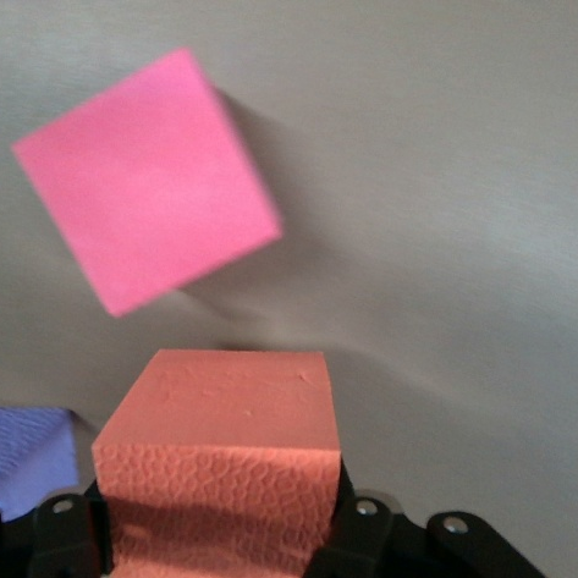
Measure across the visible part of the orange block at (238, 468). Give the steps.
Physical size ≈ 6.0 cm
Opposite edges: (95, 468), (339, 468)
Size in the image = 339 − 95 = 244 px
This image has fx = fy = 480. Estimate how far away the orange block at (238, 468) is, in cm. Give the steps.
Depth = focal length × physical size ÷ size in the image = 480 × 6.0 ÷ 244 = 11.8 cm
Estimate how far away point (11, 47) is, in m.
0.190
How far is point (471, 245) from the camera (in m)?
0.199
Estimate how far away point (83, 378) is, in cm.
22.2
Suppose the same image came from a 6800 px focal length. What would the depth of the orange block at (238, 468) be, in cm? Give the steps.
Depth = focal length × physical size ÷ size in the image = 6800 × 6.0 ÷ 244 = 167.2 cm
